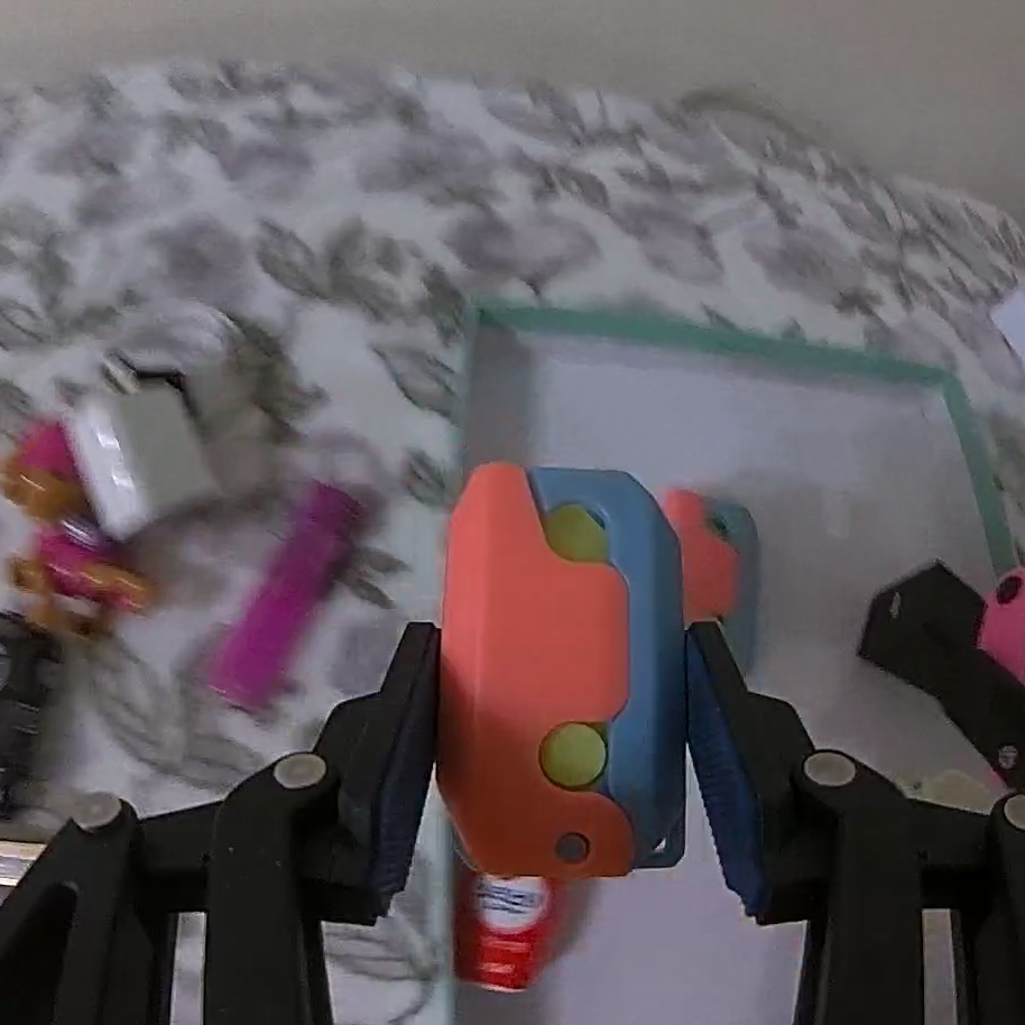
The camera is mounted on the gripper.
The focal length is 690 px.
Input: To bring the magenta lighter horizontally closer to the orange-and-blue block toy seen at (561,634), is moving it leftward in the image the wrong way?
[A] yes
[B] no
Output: A
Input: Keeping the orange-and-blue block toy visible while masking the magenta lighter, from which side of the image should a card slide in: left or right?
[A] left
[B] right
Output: A
